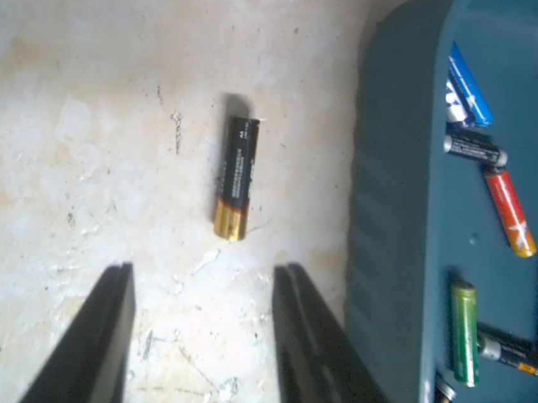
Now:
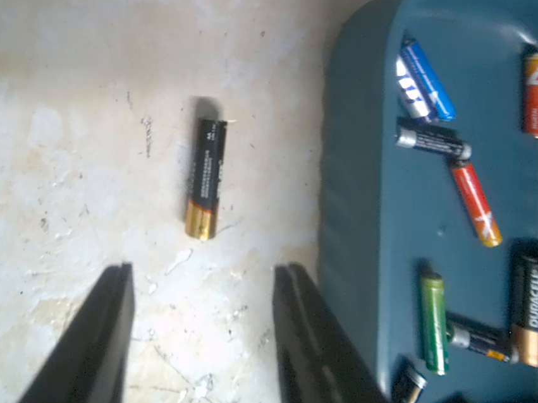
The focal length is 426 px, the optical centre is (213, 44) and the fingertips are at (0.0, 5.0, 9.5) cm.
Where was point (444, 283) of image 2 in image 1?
[476, 293]
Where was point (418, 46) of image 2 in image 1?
[457, 48]
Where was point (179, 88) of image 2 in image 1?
[210, 84]
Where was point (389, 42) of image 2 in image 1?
[439, 44]
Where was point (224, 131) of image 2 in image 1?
[257, 130]
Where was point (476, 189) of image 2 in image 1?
[511, 197]
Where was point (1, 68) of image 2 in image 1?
[30, 58]
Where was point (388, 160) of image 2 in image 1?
[435, 167]
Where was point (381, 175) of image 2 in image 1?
[428, 183]
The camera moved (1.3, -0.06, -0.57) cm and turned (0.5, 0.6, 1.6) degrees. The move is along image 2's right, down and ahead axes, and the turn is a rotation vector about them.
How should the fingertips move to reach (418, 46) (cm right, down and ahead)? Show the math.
Same point in image 1: (457, 48)
Lens distortion: small
Without the rotation = (457, 48) rotated by (-0.5, -0.6, -1.6) degrees = (451, 45)
Disparity in x = 451 - 418 = 33 px
Pixels from centre = 451 - 213 = 238 px
Depth = (focal length * move right - pixels from centre * move ahead) / disparity = (426 * 1.3 - 238 * (-0.57)) / 33 = (553.8 - (-135.66)) / 33 = 689.46 / 33 = 20.9 cm
Right of the camera = (x - centre x) * depth / focal length = (418 - 213) * 20.9 / 426 = 10.1 cm
Down from the camera = (y - centre y) * depth / focal length = (46 - 44) * 20.9 / 426 = 0.1 cm
From the fingertips = (right, down, depth) - fingertips = (10.1, 0.1, 20.9) - (0.0, 5.0, 9.5) = (10.1, -4.9, 11.4) cm
Would closing now pinch that exact spot? no
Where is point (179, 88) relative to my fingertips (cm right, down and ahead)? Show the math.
Same point in image 1: (210, 84)
Lens distortion: small
Without the rotation = (210, 84) rotated by (-0.5, -0.6, -1.6) degrees = (207, 88)
Disparity in x = 207 - 179 = 28 px
Pixels from centre = 207 - 213 = -6 px
Depth = (focal length * move right - pixels from centre * move ahead) / disparity = (426 * 1.3 - (-6) * (-0.57)) / 28 = (553.8 - 3.42) / 28 = 550.38 / 28 = 19.7 cm
Right of the camera = (x - centre x) * depth / focal length = (179 - 213) * 19.7 / 426 = -1.6 cm
Down from the camera = (y - centre y) * depth / focal length = (88 - 44) * 19.7 / 426 = 2.0 cm
From the fingertips = (right, down, depth) - fingertips = (-1.6, 2.0, 19.7) - (0.0, 5.0, 9.5) = (-1.6, -3.0, 10.2) cm
Would closing now pinch that exact spot? no
